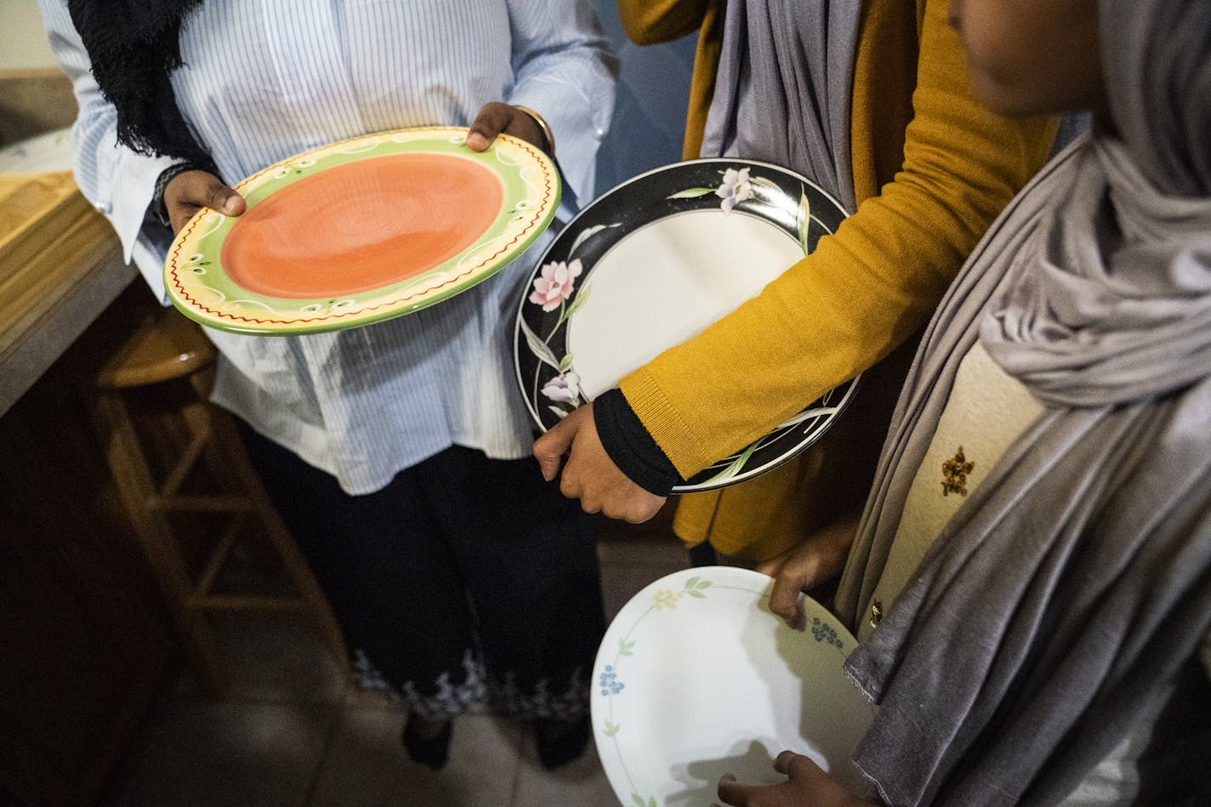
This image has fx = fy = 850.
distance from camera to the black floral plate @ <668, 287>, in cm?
Depth: 61.6 cm.

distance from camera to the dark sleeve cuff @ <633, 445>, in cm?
Depth: 51.0 cm.

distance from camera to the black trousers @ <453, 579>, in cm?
Depth: 100.7 cm.

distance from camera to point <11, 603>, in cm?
Depth: 88.5 cm.

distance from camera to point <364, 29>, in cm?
Depth: 65.0 cm.

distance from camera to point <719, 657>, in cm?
Depth: 62.9 cm.

